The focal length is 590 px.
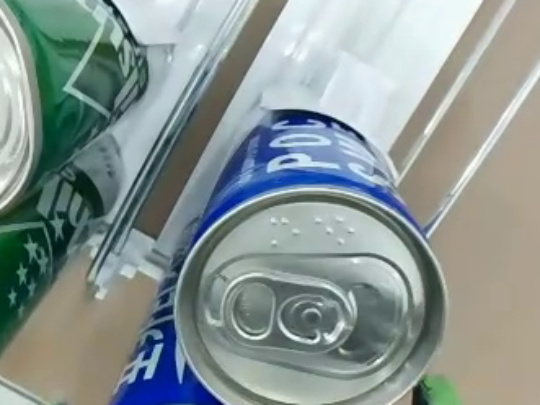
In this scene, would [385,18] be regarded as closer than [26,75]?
No

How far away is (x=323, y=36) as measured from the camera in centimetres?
22.2

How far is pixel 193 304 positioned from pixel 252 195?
0.075 ft

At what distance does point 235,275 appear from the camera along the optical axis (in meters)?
0.106

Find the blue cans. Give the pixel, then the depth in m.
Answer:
(305, 306), 0.107 m

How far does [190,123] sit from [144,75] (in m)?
0.048

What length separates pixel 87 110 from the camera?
0.415ft

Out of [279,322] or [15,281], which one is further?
[15,281]

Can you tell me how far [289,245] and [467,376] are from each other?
211 mm

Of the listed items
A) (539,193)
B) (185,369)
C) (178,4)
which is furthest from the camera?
(539,193)

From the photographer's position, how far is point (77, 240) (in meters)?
0.186

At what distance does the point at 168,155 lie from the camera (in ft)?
0.774

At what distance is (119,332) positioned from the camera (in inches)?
10.69

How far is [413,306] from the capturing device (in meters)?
0.108

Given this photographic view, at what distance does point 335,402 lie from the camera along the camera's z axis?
0.113 metres

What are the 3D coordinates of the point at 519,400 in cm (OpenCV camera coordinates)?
(13.2, 10.3, 28.2)

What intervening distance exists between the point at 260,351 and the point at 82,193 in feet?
0.349

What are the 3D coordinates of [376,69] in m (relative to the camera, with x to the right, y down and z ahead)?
(0.041, -0.052, 0.225)
